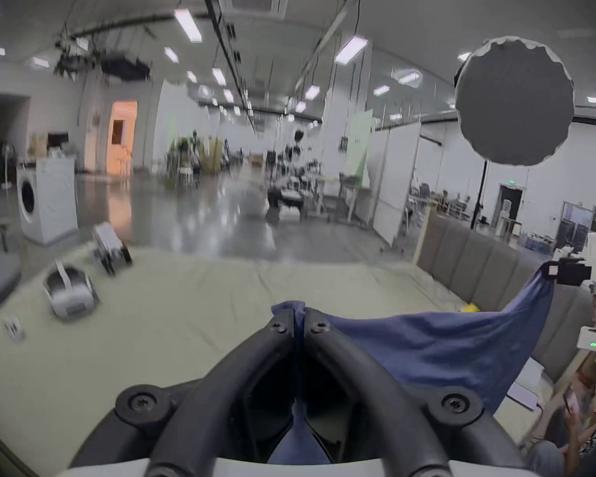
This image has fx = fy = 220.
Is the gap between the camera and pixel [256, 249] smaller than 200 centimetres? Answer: no
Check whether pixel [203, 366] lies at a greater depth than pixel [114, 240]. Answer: no
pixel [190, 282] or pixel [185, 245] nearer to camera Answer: pixel [190, 282]
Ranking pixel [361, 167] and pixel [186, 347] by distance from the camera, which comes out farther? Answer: pixel [361, 167]
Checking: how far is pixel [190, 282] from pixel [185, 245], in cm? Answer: 166.8 centimetres
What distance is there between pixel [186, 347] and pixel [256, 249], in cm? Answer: 199.1 centimetres
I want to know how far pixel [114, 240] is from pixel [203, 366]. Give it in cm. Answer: 71.0 centimetres
